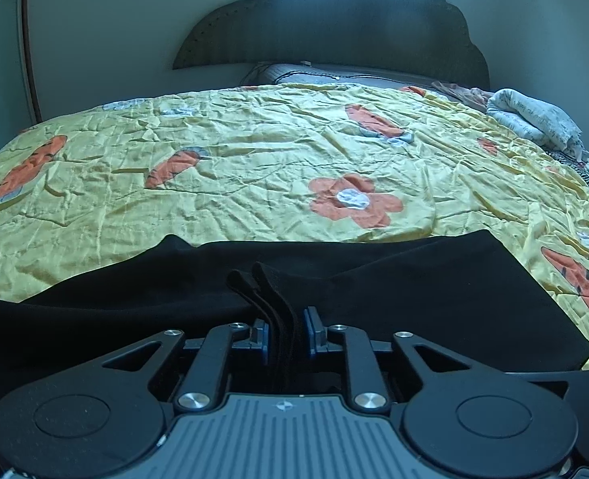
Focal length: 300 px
Could you estimate how far the surface at (132, 301) is from the camera in centimeters? 17.3
Would you say the surface at (396, 347) or the surface at (68, 223) is farther from the camera? surface at (68, 223)
If I'm looking through this camera, how far away is the surface at (266, 36) in centimeters? 115.8
What's the camera's distance to the surface at (119, 74) in centimeters? 105.3
Which is farther out, the surface at (224, 181) or the surface at (313, 39)? surface at (313, 39)
What's the spatial distance between the surface at (132, 301) and the surface at (396, 347) in centimeters? 16.2
Could you work out the distance between the surface at (119, 74) and the surface at (224, 181) in centimeters? 124.8
